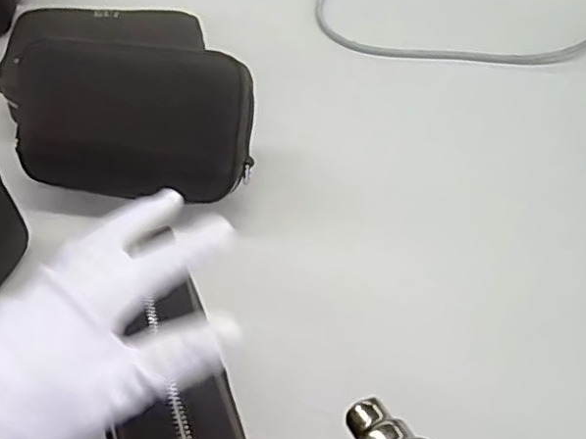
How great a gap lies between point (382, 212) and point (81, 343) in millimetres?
370

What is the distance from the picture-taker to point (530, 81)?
2.175ft

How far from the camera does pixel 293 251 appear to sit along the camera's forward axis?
1.819 feet

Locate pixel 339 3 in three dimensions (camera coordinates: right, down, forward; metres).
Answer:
(0.053, -0.259, 0.732)

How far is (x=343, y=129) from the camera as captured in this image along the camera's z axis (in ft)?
2.00

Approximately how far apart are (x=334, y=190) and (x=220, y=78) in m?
0.16

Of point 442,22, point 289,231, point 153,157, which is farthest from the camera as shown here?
point 442,22

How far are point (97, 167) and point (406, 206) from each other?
28.5 centimetres

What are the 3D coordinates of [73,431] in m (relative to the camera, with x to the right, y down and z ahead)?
(-0.092, 0.088, 0.250)

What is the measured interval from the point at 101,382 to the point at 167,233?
87 millimetres

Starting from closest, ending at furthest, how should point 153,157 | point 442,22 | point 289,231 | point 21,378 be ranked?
1. point 21,378
2. point 153,157
3. point 289,231
4. point 442,22

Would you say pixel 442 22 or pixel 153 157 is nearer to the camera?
pixel 153 157

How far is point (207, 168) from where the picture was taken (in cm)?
48.5

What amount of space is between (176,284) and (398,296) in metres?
0.30

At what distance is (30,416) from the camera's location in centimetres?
24.3

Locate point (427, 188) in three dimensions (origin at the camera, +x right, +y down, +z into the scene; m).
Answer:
(0.125, -0.030, 0.592)

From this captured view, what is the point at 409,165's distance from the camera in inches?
23.72

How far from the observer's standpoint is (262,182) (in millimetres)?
556

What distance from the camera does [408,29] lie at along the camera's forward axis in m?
0.70

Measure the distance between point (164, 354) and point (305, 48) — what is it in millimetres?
479

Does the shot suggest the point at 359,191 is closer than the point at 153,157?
No

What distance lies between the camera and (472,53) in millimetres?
685
